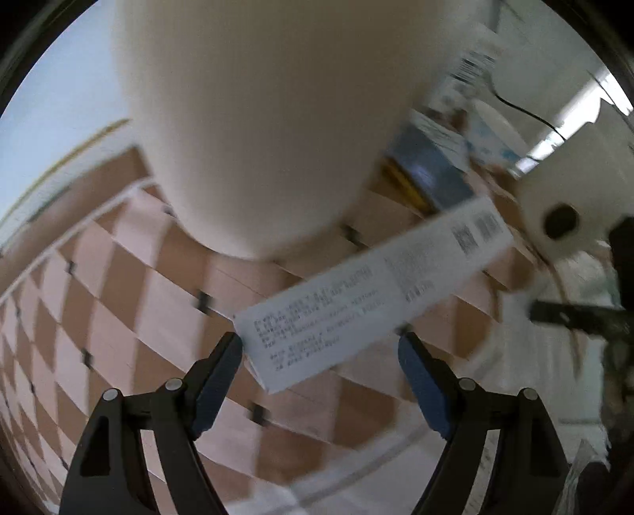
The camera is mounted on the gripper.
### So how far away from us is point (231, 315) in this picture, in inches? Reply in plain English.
Seen from the camera, point (231, 315) lies at a depth of 6.6 inches.

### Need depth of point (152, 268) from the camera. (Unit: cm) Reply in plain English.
The distance between the lens and point (152, 268) is 16.5 centimeters.

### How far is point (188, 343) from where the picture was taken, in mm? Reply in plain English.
The range from the camera to point (188, 343) is 155 millimeters.

